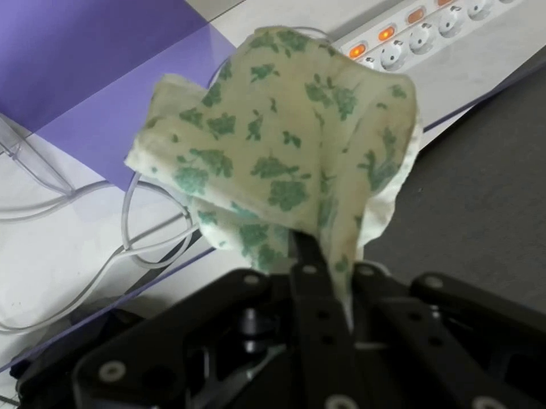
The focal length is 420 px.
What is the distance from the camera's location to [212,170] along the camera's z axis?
0.157 m

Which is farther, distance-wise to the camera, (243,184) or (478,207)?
(478,207)

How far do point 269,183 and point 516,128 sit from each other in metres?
0.590

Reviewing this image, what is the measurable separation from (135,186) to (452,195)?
1.527ft

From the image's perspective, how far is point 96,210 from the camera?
61.2 cm

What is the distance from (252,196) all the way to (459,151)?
0.589 meters

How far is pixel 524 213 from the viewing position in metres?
0.556

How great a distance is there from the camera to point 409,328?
0.315ft

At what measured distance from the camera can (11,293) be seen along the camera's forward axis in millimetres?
643

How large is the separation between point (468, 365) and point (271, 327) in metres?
0.056

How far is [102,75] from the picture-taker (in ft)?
1.713

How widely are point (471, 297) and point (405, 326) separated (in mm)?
32

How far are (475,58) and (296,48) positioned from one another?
0.557m

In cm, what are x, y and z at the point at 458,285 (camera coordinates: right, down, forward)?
(5.3, 2.3, 12.5)

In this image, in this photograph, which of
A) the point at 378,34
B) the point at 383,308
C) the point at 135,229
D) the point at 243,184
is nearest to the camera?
the point at 383,308

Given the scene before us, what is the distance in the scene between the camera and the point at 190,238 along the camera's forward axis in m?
0.678

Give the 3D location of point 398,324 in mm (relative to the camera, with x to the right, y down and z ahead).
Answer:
(28, 27, 97)

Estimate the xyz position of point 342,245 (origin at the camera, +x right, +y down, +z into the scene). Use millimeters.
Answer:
(22, 13, 139)

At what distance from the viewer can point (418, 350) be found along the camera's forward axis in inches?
3.50

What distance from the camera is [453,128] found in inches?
27.23

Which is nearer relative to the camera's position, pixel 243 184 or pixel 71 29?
pixel 243 184

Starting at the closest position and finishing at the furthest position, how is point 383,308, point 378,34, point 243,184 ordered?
point 383,308, point 243,184, point 378,34

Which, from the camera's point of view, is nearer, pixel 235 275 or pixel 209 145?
pixel 235 275
